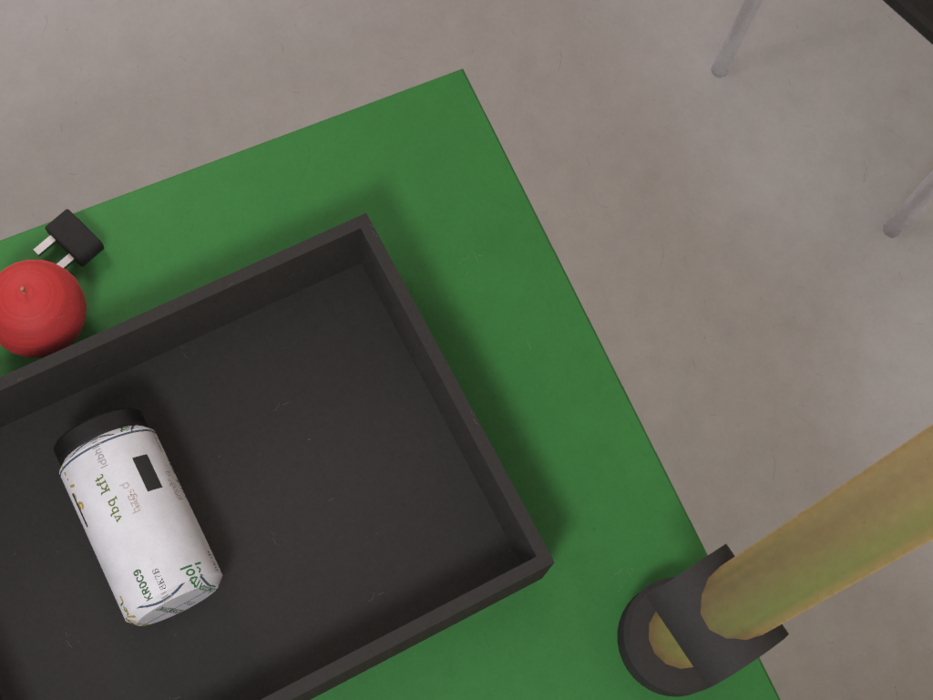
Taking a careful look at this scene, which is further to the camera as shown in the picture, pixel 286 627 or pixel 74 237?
pixel 74 237

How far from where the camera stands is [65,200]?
6.998 feet

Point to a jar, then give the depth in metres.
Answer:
[136,516], 0.976 metres

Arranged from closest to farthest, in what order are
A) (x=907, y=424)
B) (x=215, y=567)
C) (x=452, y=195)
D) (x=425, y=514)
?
(x=215, y=567)
(x=425, y=514)
(x=452, y=195)
(x=907, y=424)

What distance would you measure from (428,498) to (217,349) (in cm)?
20.4

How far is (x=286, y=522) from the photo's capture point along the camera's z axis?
1.057m

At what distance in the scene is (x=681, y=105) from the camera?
225.8 centimetres

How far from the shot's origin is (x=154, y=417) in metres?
1.075

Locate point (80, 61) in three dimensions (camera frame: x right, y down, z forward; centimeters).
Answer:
(-61.2, -45.7, 220.8)

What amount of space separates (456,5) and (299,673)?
1.501 m

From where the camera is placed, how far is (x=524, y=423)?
1097mm

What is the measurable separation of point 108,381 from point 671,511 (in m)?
0.449

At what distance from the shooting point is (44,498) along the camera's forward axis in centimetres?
105.0

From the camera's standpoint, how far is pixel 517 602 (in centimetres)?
105.3

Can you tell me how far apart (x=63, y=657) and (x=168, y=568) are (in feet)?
0.403

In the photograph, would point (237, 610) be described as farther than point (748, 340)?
No

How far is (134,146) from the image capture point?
7.117 ft

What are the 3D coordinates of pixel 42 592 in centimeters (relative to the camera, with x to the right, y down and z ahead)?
(-31.3, 17.9, 102.8)
